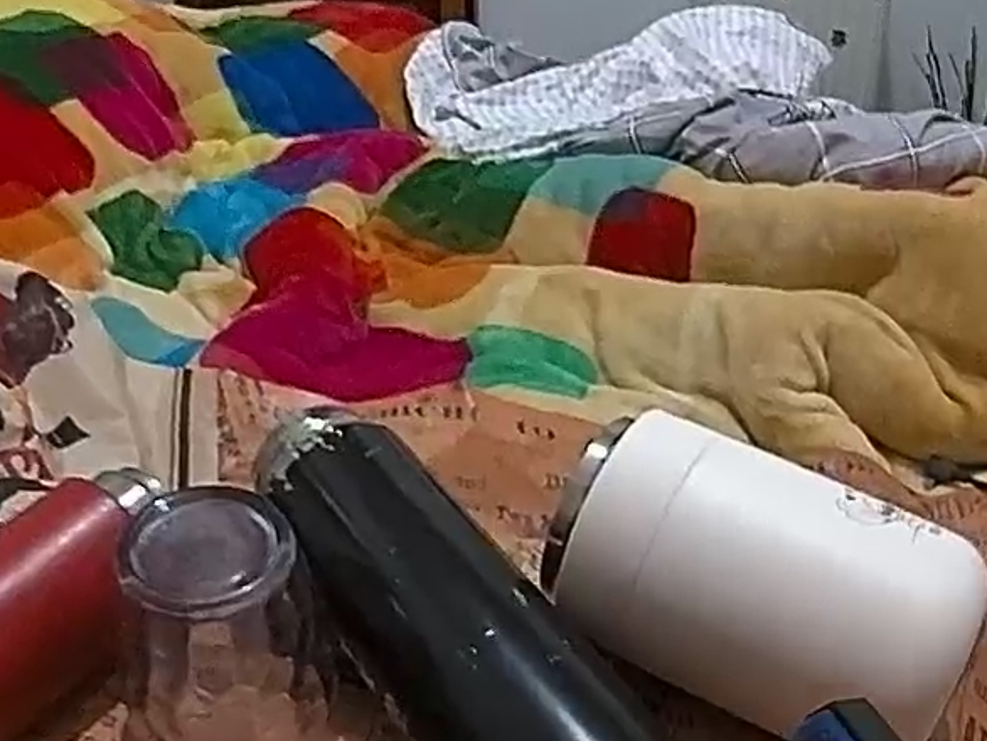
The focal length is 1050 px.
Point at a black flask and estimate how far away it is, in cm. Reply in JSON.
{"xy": [475, 672], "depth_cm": 28.5}
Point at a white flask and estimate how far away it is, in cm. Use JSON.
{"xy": [772, 576], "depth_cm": 28.8}
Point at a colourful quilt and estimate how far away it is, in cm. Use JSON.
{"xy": [243, 197], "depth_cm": 88.8}
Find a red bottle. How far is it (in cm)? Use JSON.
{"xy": [5, 622], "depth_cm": 31.6}
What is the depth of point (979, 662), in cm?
36.4
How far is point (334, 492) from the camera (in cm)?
34.8
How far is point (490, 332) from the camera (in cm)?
70.1
